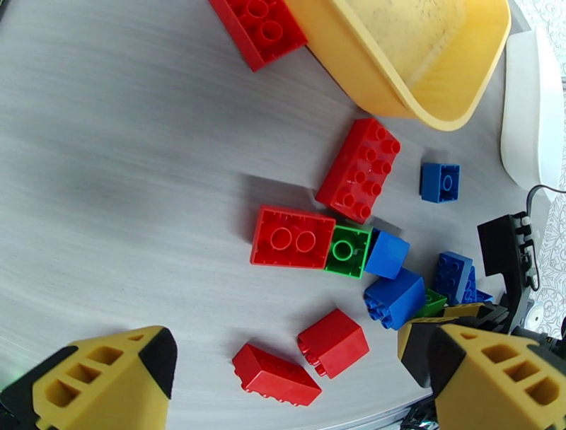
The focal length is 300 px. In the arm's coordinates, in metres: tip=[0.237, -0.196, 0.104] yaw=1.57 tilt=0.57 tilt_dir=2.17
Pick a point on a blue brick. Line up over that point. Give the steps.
Blue brick: at (392, 300)
Where the gripper would land: (221, 263)
Error right in the picture ≈ 0.118 m
Error up in the picture ≈ -0.042 m
Picture right, in the arm's axes = (cos(yaw), sin(yaw)) = (cos(1.57), sin(1.57)) = (0.001, 1.000)
Picture up, in the arm's axes = (-sin(yaw), cos(yaw)) = (-1.000, 0.001)
Move = error right × picture right + error up × picture up = 0.118 × (0.001, 1.000) + (-0.042) × (-1.000, 0.001) = (0.042, 0.118) m
Target = tip + move = (0.237, -0.196) + (0.042, 0.118) = (0.279, -0.078) m
Distance to move = √(0.042² + 0.118²) = 0.125 m
Lined up before the move (within 0.02 m)? 0.125 ≥ 0.02, so no
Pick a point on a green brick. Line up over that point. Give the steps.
Green brick: at (350, 242)
Where the gripper would land: (221, 263)
Error right in the picture ≈ 0.077 m
Error up in the picture ≈ 0.009 m
Picture right, in the arm's axes = (cos(yaw), sin(yaw)) = (cos(1.57), sin(1.57)) = (0.001, 1.000)
Picture up, in the arm's axes = (-sin(yaw), cos(yaw)) = (-1.000, 0.001)
Move = error right × picture right + error up × picture up = 0.077 × (0.001, 1.000) + 0.009 × (-1.000, 0.001) = (-0.009, 0.077) m
Target = tip + move = (0.237, -0.196) + (-0.009, 0.077) = (0.228, -0.119) m
Distance to move = √((-0.009)² + 0.077²) = 0.078 m
Lined up before the move (within 0.02 m)? 0.078 ≥ 0.02, so no
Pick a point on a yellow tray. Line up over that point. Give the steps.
Yellow tray: at (407, 59)
Where the gripper would land: (221, 263)
Error right in the picture ≈ 0.148 m
Error up in the picture ≈ 0.148 m
Picture right, in the arm's axes = (cos(yaw), sin(yaw)) = (cos(1.57), sin(1.57)) = (0.001, 1.000)
Picture up, in the arm's axes = (-sin(yaw), cos(yaw)) = (-1.000, 0.001)
Move = error right × picture right + error up × picture up = 0.148 × (0.001, 1.000) + 0.148 × (-1.000, 0.001) = (-0.148, 0.148) m
Target = tip + move = (0.237, -0.196) + (-0.148, 0.148) = (0.089, -0.048) m
Distance to move = √((-0.148)² + 0.148²) = 0.209 m
Lined up before the move (within 0.02 m)? 0.209 ≥ 0.02, so no
